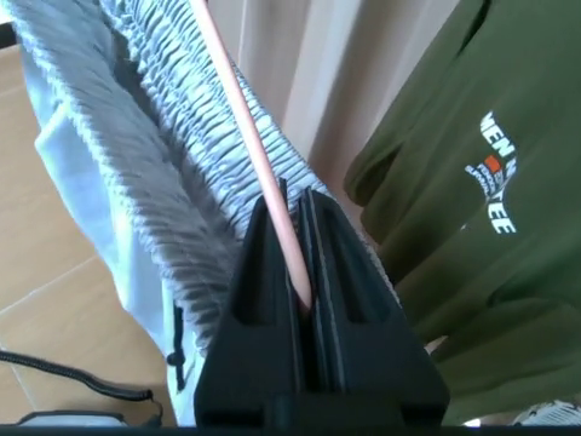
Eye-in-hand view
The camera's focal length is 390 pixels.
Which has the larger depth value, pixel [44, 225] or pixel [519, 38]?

pixel [44, 225]

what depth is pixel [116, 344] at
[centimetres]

97.7 cm

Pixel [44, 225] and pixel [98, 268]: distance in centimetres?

22.8 cm

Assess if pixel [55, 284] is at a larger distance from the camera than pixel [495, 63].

yes

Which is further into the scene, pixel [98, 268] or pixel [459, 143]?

pixel [98, 268]

